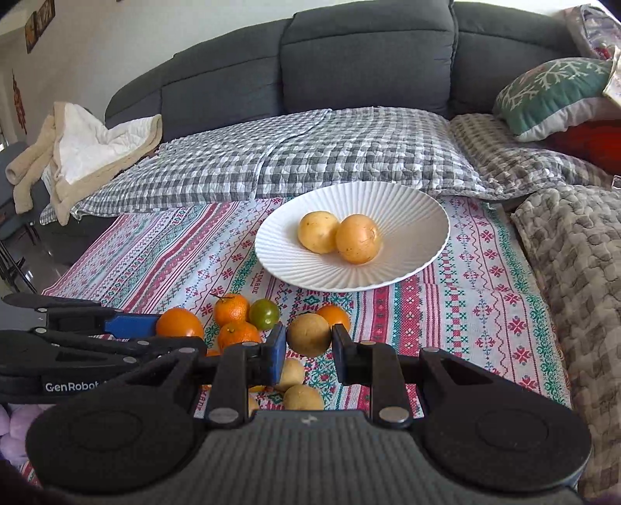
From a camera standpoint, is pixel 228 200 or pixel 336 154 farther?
pixel 228 200

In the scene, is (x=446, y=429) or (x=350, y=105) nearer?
(x=446, y=429)

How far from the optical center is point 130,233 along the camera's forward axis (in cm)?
50.8

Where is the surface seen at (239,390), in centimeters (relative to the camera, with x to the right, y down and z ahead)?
(-1.7, 3.2, 6.7)

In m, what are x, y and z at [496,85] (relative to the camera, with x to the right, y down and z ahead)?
(0.541, -0.510, 0.576)

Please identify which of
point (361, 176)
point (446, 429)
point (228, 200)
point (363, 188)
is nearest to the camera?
point (446, 429)

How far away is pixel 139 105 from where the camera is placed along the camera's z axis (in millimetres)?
1075

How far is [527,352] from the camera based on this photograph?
0.177 meters

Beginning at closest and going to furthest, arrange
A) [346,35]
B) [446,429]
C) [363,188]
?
[446,429], [363,188], [346,35]

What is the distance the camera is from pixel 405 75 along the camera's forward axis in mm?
679

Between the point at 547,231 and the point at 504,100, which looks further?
the point at 504,100

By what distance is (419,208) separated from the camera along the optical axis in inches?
12.57

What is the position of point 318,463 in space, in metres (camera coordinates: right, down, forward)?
(0.002, 0.036, 0.043)

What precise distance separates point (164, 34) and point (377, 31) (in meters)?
1.132

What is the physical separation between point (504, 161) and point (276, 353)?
1.468 ft

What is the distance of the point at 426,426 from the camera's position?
0.164ft

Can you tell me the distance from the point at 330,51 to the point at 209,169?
60.6 cm

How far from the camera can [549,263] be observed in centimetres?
23.3

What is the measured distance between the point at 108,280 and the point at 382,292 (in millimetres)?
409

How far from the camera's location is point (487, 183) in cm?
34.4

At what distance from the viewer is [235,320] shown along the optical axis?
10.16 inches

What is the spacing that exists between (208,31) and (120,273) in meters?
1.251

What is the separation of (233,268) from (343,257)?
134mm
